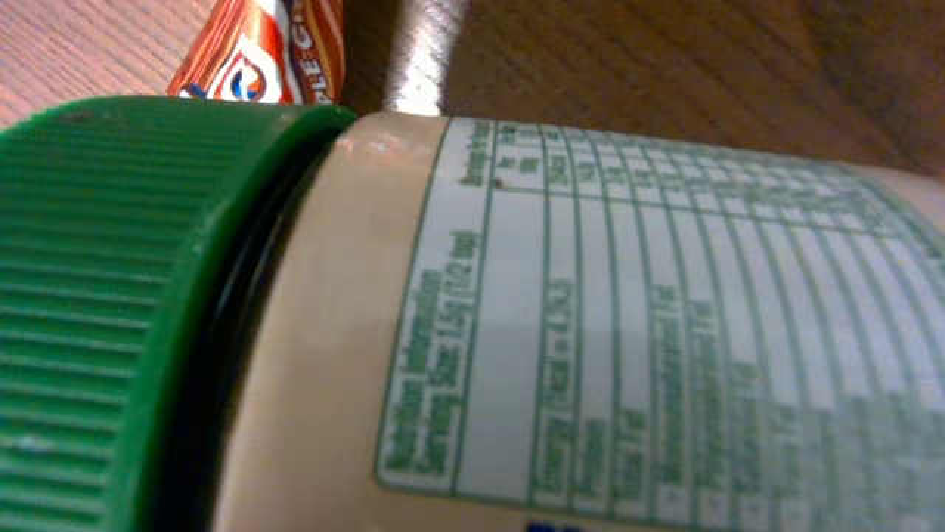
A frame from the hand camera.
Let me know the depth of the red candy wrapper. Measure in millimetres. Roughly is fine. 79
